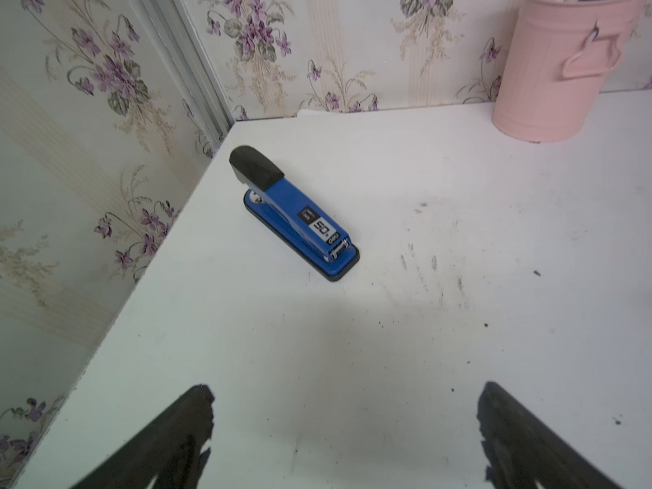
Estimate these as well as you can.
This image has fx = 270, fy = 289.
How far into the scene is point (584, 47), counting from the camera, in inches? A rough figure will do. Roughly 8 inches from the viewpoint.
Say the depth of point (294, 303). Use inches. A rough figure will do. The camera is 9 inches from point (294, 303).
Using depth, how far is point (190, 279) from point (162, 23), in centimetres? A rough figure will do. Close to 32 centimetres.
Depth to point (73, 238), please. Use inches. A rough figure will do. Close to 11 inches.
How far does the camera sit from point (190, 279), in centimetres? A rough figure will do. Estimated at 27 centimetres.
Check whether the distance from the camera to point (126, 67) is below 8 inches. Nope
